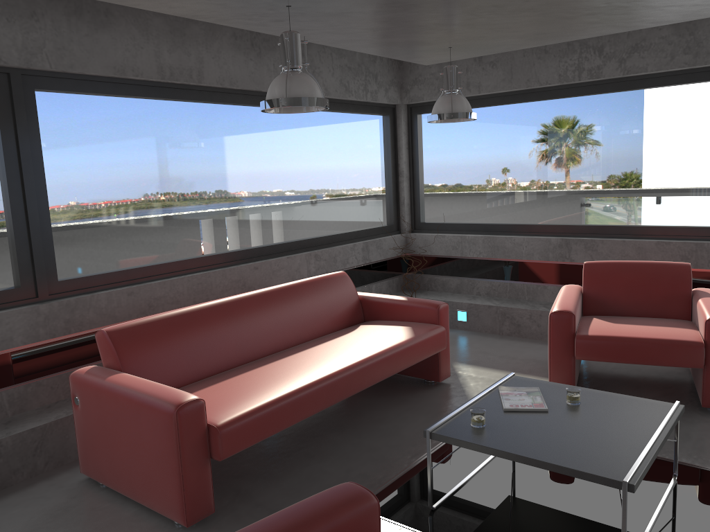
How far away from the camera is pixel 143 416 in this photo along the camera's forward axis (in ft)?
10.0

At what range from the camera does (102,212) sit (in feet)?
14.5

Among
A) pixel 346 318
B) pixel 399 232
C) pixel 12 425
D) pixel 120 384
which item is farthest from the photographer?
pixel 399 232

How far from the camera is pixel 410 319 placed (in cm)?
494

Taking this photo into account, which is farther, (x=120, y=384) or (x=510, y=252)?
(x=510, y=252)

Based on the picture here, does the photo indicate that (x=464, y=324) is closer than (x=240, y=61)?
No

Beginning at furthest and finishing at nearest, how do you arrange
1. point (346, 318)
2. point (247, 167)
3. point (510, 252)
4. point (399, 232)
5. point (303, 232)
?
point (399, 232)
point (510, 252)
point (303, 232)
point (247, 167)
point (346, 318)

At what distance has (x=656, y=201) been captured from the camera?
5720 millimetres

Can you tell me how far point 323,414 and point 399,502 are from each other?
4.30 ft

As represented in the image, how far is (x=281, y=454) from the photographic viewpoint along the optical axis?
12.6 ft

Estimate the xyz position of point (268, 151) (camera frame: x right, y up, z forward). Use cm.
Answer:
(-80, 106, 567)

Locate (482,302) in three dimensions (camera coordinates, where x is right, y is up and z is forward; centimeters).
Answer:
(134, -38, 645)

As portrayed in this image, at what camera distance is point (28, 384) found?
155 inches

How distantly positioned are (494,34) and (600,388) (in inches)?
108

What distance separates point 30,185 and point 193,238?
1.37 metres

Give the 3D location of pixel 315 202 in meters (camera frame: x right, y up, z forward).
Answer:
(-0.40, 0.64, 6.22)

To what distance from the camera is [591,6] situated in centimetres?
373

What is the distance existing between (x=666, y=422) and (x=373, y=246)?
411 cm

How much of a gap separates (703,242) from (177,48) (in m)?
4.68

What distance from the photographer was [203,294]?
499cm

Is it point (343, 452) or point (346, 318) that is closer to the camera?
point (343, 452)

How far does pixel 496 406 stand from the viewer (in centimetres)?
333

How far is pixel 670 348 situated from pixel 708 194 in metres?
2.09
